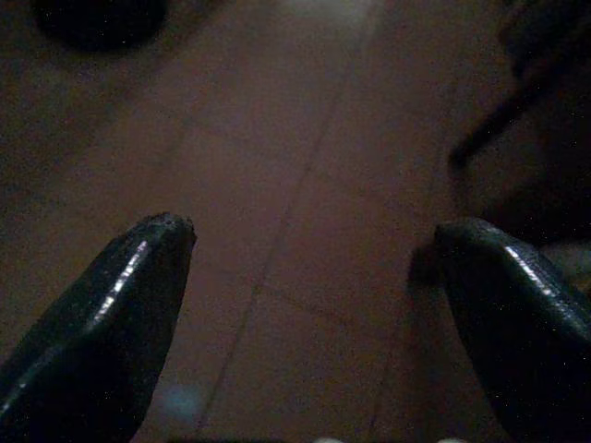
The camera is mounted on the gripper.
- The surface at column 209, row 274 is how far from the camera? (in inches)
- 28 inches.
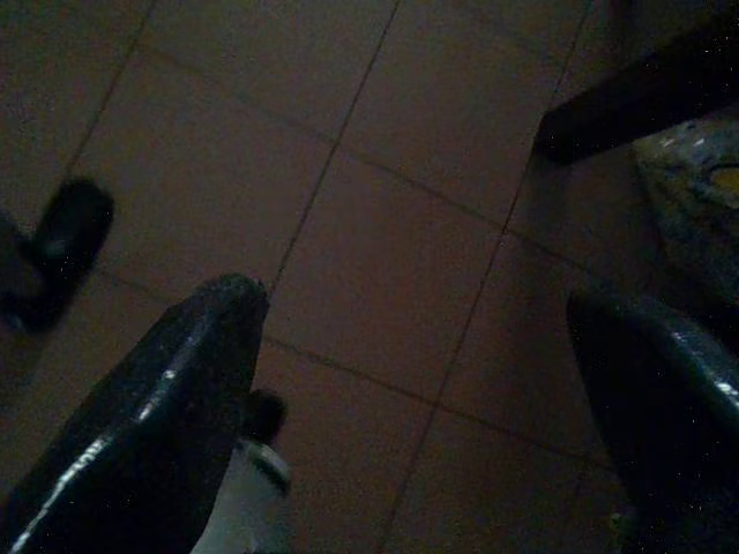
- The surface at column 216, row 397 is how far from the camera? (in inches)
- 3 inches.
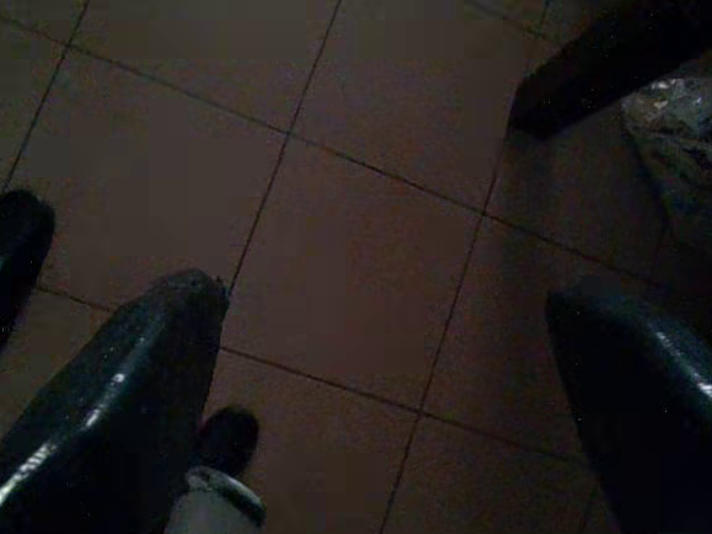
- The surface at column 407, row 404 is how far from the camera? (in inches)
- 26 inches.
